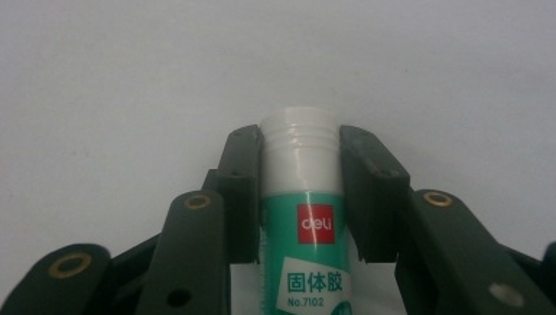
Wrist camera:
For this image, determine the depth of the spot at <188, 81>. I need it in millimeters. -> 124
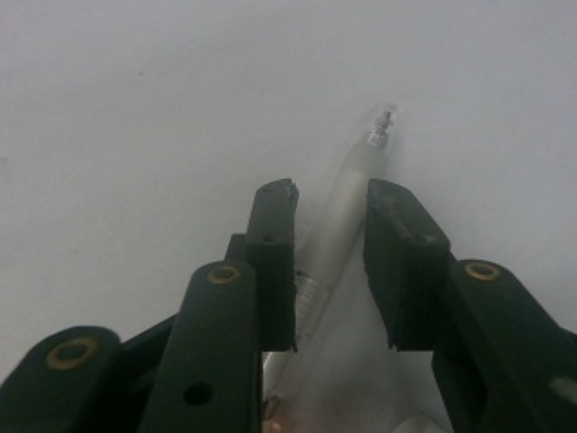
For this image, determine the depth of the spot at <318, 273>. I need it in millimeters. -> 92
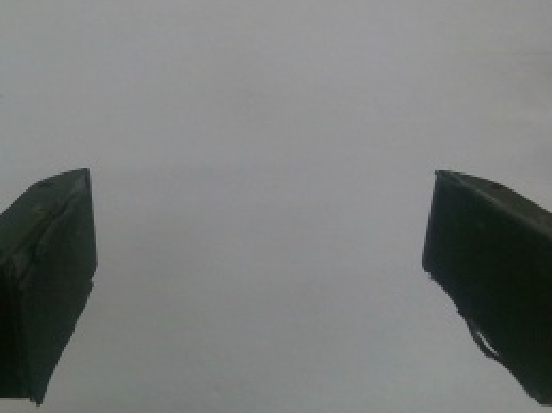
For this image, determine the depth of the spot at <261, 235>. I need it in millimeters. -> 192
